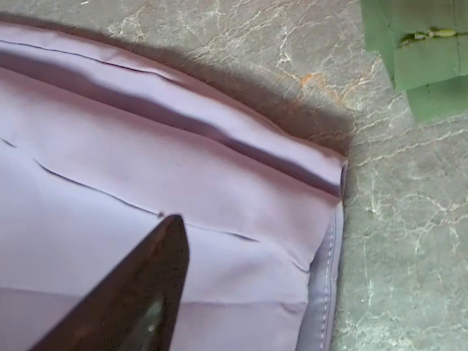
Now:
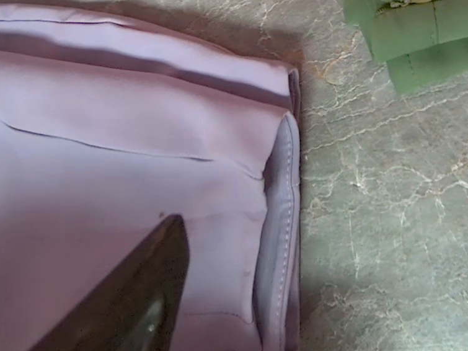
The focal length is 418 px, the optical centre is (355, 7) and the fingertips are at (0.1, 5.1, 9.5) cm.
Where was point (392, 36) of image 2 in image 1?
[415, 66]
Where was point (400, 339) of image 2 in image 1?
out of view
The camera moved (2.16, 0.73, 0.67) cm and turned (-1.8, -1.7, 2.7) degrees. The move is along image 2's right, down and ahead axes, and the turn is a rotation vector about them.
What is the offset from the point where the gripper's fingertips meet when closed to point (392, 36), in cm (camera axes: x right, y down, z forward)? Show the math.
Same point in image 1: (415, 66)
Lens distortion: small
With the camera's turn undone = (415, 66) rotated by (1.8, 1.7, -2.7) degrees = (430, 50)
Disparity in x = 430 - 392 = 38 px
Pixels from centre = 430 - 355 = 75 px
Depth = (focal length * move right - pixels from centre * move ahead) / disparity = (418 * 2.16 - 75 * 0.67) / 38 = (902.88 - 50.25) / 38 = 852.63 / 38 = 22.4 cm
Right of the camera = (x - centre x) * depth / focal length = (392 - 355) * 22.4 / 418 = 2.0 cm
Down from the camera = (y - centre y) * depth / focal length = (36 - 7) * 22.4 / 418 = 1.6 cm
Offset = (right, down, depth) - fingertips = (2.0, 1.6, 22.4) - (0.1, 5.1, 9.5) = (1.9, -3.5, 12.9) cm
Between the fingers? no
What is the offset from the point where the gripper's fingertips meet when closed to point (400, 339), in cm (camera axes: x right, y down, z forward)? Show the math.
Same point in image 1: out of view, so can't triangulate
Estimated depth: about 22.2 cm
Right of the camera: about 2.4 cm
Down from the camera: about 16.5 cm
Offset = (right, down, depth) - fingertips = (2.4, 16.5, 22.2) - (0.1, 5.1, 9.5) = (2.3, 11.4, 12.7) cm
Between the fingers? no
